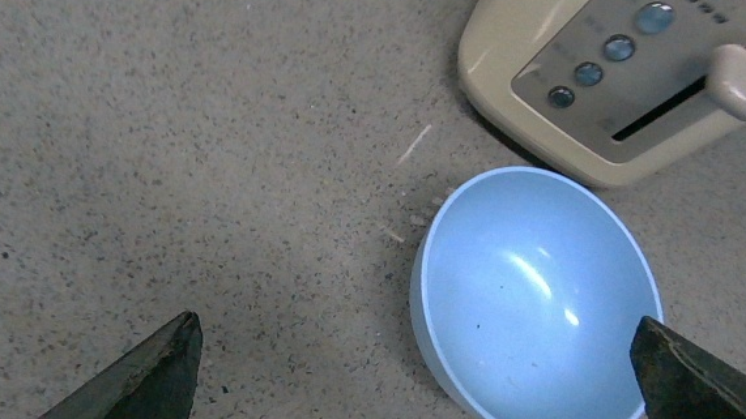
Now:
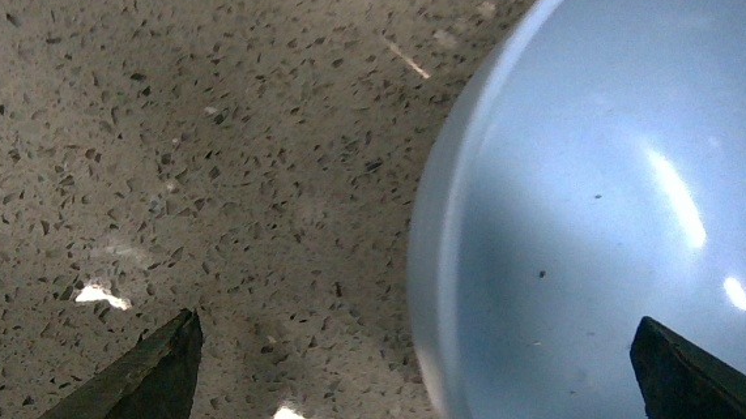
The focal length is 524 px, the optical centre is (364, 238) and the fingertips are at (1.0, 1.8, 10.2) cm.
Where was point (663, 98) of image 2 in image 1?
[515, 236]
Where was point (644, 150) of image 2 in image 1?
[515, 260]
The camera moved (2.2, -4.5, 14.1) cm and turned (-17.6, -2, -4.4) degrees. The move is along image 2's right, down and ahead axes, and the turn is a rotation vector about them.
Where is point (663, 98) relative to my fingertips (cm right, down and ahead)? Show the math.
In image 1: (515, 236)
Lens distortion: small
Without the rotation = (515, 236) rotated by (17.6, 2, 4.4) degrees = (549, 82)
Parallax in x = 549 - 663 = -114 px
Pixels from centre = 549 - 364 = 185 px
Depth = (focal length × move right - pixels from centre × move ahead) / parallax = (524 × 2.2 - 185 × 14.1) / (-114) = (1152.8 - 2608.5) / (-114) = -1455.7 / (-114) = 12.8 cm
Right of the camera = (x - centre x) × depth / focal length = (663 - 364) × 12.8 / 524 = 7.3 cm
Down from the camera = (y - centre y) × depth / focal length = (98 - 238) × 12.8 / 524 = -3.4 cm
From the fingertips = (right, down, depth) - fingertips = (7.3, -3.4, 12.8) - (1.0, 1.8, 10.2) = (6.3, -5.2, 2.6) cm
Would the fingertips close on that exact spot? no
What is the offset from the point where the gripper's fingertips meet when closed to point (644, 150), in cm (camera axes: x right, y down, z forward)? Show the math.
In image 1: (515, 260)
Lens distortion: small
Without the rotation = (515, 260) rotated by (17.6, 2, 4.4) degrees = (544, 108)
Parallax in x = 544 - 644 = -100 px
Pixels from centre = 544 - 364 = 180 px
Depth = (focal length × move right - pixels from centre × move ahead) / parallax = (524 × 2.2 - 180 × 14.1) / (-100) = (1152.8 - 2538) / (-100) = -1385.2 / (-100) = 13.9 cm
Right of the camera = (x - centre x) × depth / focal length = (644 - 364) × 13.9 / 524 = 7.4 cm
Down from the camera = (y - centre y) × depth / focal length = (150 - 238) × 13.9 / 524 = -2.3 cm
From the fingertips = (right, down, depth) - fingertips = (7.4, -2.3, 13.9) - (1.0, 1.8, 10.2) = (6.4, -4.1, 3.7) cm
Would the fingertips close on that exact spot? no
